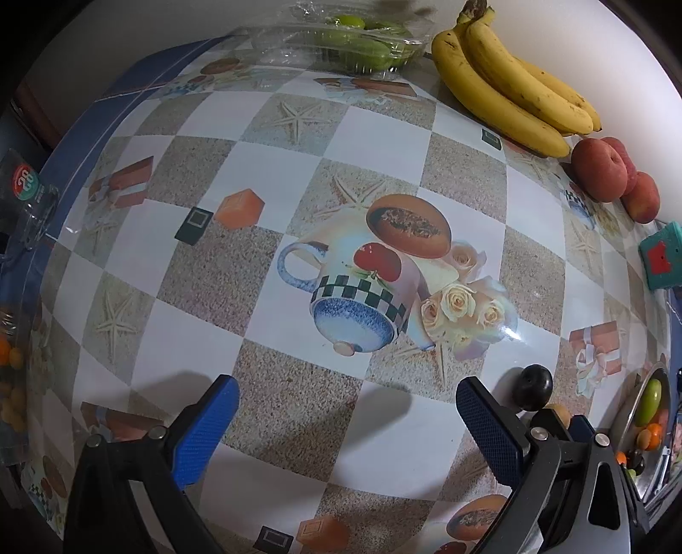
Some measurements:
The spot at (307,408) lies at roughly 12 cm from the camera.
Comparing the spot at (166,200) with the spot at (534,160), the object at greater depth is the spot at (534,160).
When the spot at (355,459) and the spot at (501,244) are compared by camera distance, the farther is the spot at (501,244).
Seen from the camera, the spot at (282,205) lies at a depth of 15 cm.
